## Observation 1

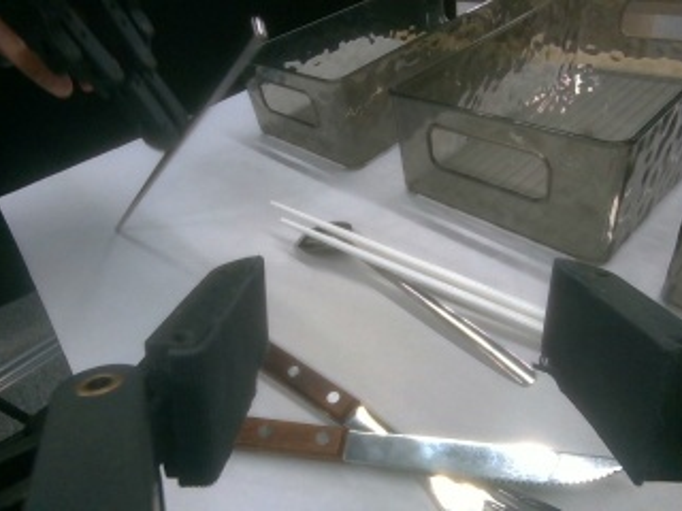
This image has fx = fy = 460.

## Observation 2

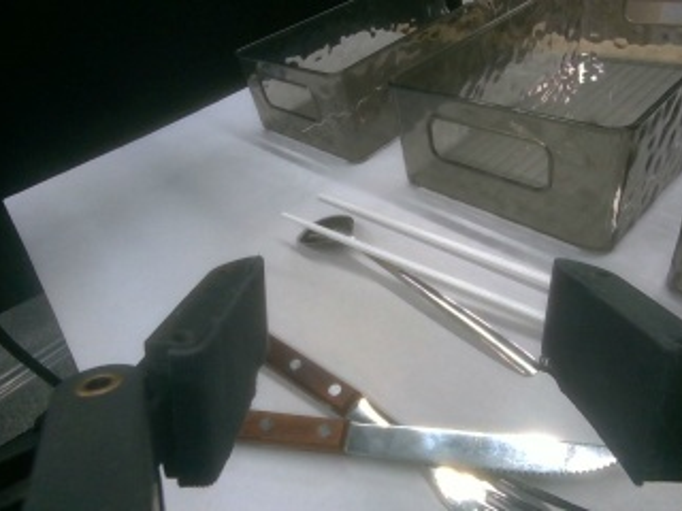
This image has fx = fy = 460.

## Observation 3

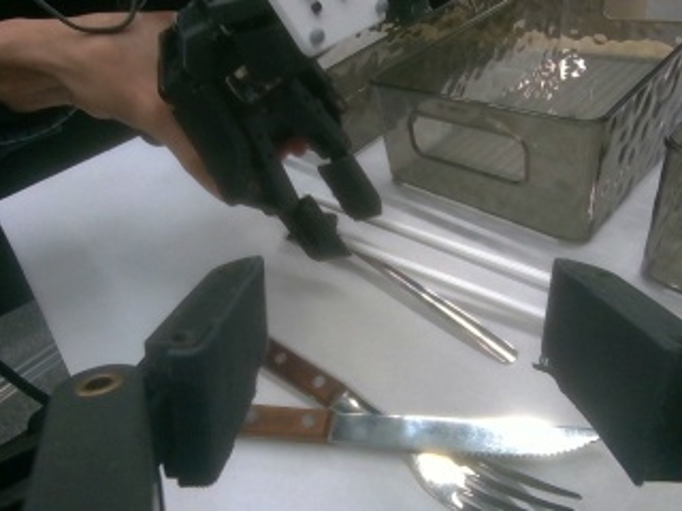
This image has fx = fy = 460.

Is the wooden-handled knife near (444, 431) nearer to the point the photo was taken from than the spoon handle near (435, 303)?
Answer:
Yes
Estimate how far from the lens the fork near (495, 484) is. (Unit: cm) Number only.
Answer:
17
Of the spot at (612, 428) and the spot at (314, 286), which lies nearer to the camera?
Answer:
spot at (612, 428)
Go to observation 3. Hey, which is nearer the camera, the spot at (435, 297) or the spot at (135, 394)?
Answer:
spot at (135, 394)
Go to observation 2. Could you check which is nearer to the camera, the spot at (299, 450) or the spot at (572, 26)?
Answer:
spot at (299, 450)
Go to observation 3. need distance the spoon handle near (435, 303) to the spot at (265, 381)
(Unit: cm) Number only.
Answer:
10
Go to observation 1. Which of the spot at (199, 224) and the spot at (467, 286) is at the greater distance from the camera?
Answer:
spot at (199, 224)
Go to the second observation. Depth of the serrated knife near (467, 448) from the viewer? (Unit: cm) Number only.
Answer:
18
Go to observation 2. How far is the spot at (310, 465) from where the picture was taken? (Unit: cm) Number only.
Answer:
20
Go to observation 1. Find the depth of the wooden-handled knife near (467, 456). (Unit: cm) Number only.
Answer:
18
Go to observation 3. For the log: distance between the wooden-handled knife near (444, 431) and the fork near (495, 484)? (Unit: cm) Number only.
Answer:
3
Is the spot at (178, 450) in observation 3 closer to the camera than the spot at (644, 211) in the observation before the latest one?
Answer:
Yes
